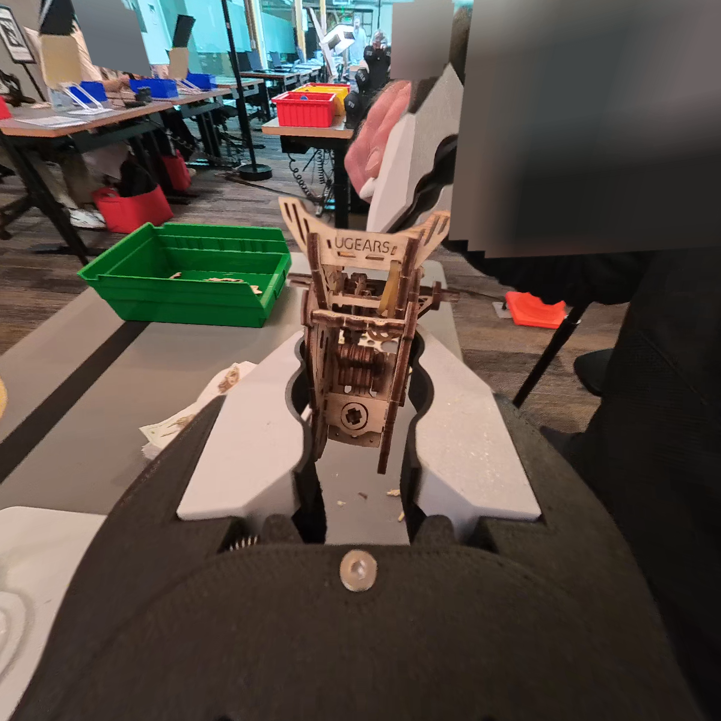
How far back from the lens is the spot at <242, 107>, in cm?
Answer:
roughly 322.0 centimeters
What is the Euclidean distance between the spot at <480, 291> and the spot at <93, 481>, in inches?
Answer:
roughly 77.4 inches
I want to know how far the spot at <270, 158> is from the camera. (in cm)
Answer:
roughly 411.3 centimeters
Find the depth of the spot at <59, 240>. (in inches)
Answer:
roughly 89.5 inches
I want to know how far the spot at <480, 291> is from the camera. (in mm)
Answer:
roughly 1902 millimeters
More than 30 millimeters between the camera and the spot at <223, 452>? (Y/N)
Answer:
Y
